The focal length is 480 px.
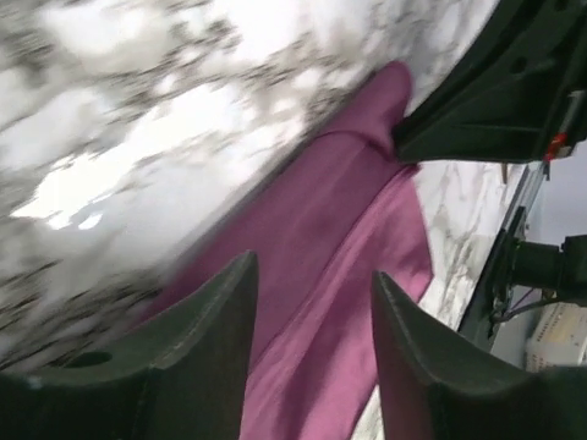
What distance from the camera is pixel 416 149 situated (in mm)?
270

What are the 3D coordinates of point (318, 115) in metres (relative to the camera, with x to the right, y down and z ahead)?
(0.012, -0.049, 0.225)

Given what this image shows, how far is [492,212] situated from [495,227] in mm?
39

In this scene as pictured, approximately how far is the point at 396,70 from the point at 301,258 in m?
0.126

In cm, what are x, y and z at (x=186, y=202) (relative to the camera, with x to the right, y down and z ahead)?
(-3.6, -0.6, 16.6)

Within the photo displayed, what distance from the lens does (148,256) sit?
15.6 centimetres

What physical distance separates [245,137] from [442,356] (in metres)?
0.128

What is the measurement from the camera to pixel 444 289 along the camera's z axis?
0.426 metres

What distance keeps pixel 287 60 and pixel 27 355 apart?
0.142 m

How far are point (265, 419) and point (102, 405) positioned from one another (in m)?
0.179

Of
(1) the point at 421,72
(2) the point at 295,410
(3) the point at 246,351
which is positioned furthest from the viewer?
(1) the point at 421,72

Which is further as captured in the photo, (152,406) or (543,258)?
(543,258)

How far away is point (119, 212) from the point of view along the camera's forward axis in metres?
0.145

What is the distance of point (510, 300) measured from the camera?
2.044 ft

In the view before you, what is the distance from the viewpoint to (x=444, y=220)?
40.3 cm

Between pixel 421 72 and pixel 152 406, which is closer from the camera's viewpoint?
pixel 152 406

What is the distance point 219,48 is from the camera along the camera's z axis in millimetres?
169

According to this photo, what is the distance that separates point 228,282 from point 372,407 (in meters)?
0.231

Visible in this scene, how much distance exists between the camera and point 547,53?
0.218 meters

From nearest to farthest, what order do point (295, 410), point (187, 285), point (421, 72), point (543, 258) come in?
point (187, 285), point (295, 410), point (421, 72), point (543, 258)

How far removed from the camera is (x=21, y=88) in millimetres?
120

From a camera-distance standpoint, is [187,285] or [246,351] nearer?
[246,351]

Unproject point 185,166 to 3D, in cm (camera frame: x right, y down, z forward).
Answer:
(-3.6, -1.8, 16.4)
